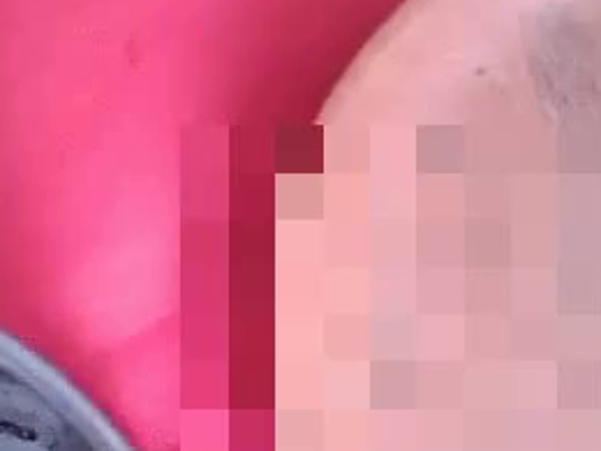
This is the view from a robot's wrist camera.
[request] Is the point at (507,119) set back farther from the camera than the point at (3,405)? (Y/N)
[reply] Y.
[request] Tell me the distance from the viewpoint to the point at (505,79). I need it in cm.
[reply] 18.0 cm.
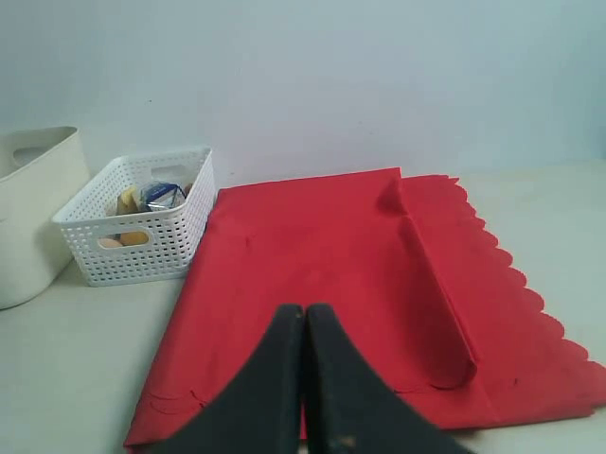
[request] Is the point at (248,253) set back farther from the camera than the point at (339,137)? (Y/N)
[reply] N.
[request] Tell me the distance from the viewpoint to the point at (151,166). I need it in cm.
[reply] 68.7 cm.
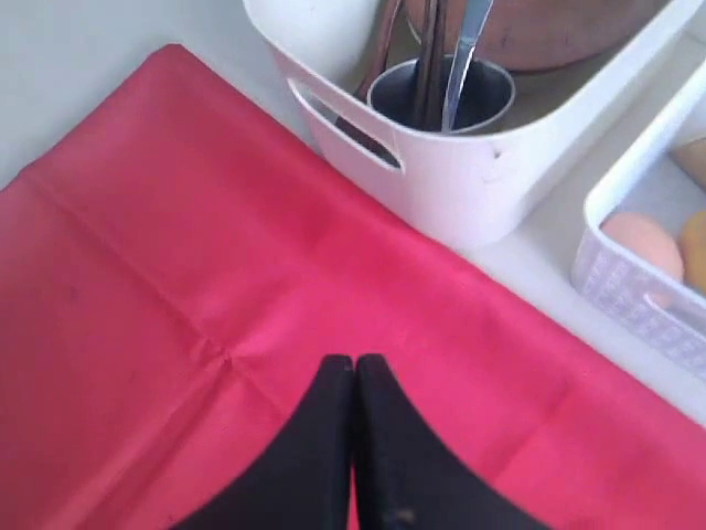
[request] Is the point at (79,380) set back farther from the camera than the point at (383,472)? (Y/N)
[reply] Y.
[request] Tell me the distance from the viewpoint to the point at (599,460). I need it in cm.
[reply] 26.7 cm.
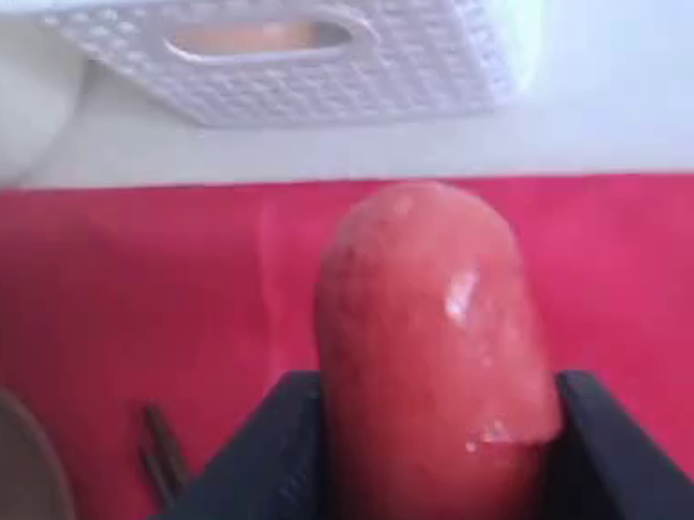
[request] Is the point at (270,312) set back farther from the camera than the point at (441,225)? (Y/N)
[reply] Y.
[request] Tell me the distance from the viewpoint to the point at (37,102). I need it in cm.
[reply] 31.4 cm.
